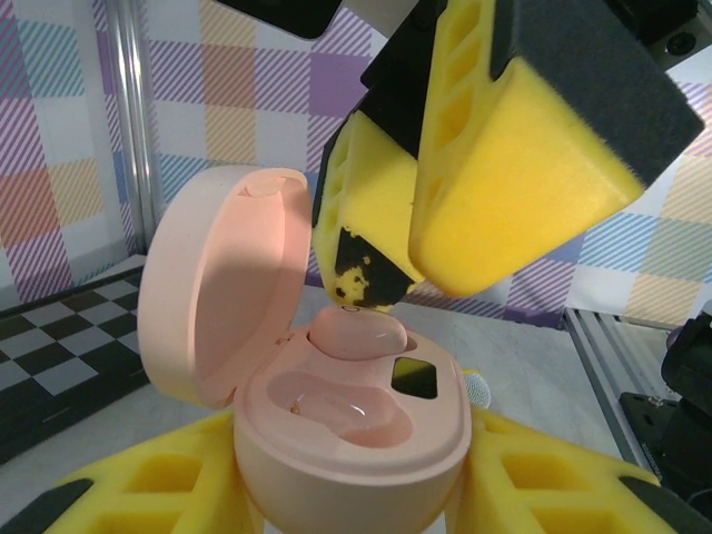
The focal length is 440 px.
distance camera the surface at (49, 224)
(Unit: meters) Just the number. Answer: 0.609
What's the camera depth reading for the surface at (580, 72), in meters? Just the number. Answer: 0.071
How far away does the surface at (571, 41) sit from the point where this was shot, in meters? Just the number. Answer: 0.072
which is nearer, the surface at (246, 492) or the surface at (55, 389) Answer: surface at (246, 492)
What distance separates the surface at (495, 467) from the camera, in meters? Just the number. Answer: 0.062
